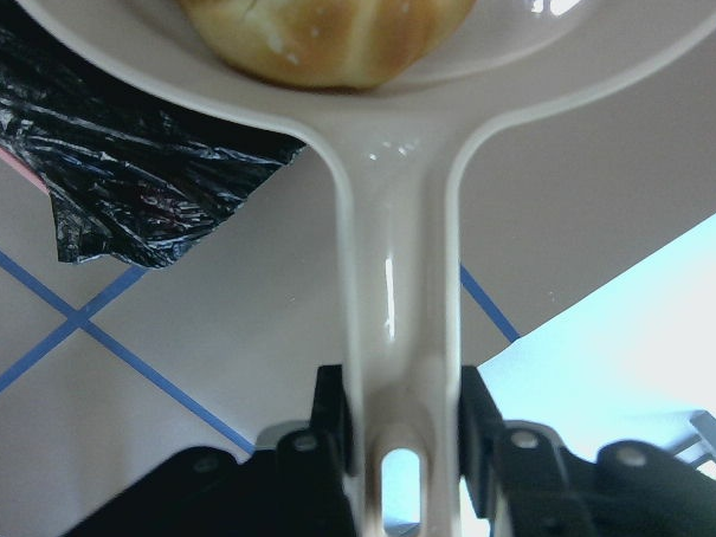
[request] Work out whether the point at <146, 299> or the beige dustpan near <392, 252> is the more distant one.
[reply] The point at <146, 299>.
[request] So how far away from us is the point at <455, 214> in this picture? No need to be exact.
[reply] About 14 cm.
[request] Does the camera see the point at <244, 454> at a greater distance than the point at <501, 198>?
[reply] Yes.
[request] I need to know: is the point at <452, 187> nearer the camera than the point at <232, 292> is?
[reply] Yes.
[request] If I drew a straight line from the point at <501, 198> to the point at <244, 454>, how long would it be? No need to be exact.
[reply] About 30 cm.
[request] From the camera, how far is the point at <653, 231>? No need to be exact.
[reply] About 42 cm.
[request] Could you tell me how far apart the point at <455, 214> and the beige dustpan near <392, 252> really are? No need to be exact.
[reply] About 2 cm.
